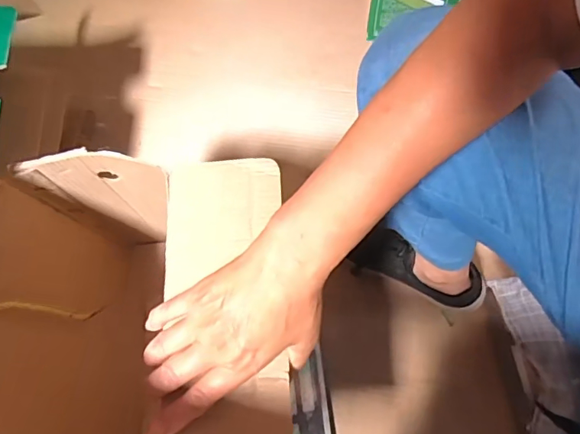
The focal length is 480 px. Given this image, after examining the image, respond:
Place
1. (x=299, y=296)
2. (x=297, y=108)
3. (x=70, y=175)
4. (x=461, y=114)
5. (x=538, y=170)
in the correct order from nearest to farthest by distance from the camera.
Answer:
1. (x=461, y=114)
2. (x=299, y=296)
3. (x=538, y=170)
4. (x=70, y=175)
5. (x=297, y=108)

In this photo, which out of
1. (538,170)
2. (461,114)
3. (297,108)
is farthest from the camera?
(297,108)

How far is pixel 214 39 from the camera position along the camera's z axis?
878 millimetres

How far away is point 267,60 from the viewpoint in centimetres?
85.7

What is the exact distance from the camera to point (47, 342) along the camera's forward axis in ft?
1.807

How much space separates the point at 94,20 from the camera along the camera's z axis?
894mm

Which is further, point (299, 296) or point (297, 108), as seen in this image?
point (297, 108)

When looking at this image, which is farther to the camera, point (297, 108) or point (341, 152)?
point (297, 108)

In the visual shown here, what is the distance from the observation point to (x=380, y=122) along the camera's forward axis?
293mm

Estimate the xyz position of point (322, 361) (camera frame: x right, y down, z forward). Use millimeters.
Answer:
(48, 205, 700)

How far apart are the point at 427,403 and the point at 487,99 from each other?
535 mm

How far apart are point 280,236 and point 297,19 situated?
680 mm

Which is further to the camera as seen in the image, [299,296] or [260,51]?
[260,51]

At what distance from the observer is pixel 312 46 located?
33.76 inches

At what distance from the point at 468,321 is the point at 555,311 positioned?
0.256m

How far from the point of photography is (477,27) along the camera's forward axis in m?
0.266

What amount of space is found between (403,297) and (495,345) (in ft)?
0.472

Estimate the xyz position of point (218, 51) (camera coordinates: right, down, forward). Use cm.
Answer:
(-13.1, -30.6, 87.2)

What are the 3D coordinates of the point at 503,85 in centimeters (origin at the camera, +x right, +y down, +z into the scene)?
(12.6, -7.8, 27.5)

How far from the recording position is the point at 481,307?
2.265ft

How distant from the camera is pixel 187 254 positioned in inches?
16.17

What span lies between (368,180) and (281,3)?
70.9cm

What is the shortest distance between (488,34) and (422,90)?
0.047 m
